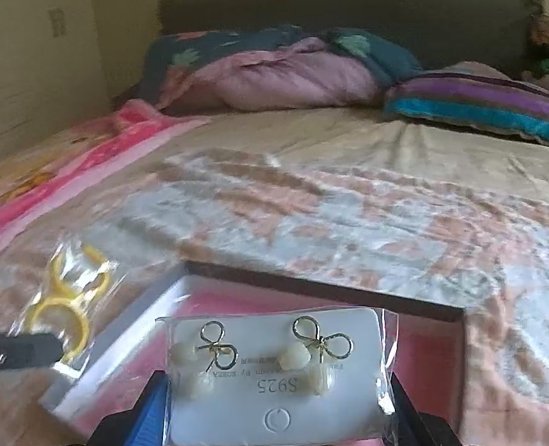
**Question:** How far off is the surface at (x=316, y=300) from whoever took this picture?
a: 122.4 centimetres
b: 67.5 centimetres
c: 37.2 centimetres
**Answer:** c: 37.2 centimetres

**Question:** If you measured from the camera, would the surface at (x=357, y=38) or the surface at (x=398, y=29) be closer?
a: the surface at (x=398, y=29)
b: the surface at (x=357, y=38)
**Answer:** b: the surface at (x=357, y=38)

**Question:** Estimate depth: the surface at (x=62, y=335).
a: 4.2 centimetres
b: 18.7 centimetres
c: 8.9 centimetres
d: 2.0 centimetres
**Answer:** b: 18.7 centimetres

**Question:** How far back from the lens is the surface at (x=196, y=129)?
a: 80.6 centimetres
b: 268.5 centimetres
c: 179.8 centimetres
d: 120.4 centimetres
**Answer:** d: 120.4 centimetres

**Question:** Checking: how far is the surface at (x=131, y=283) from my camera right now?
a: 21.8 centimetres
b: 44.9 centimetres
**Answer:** b: 44.9 centimetres

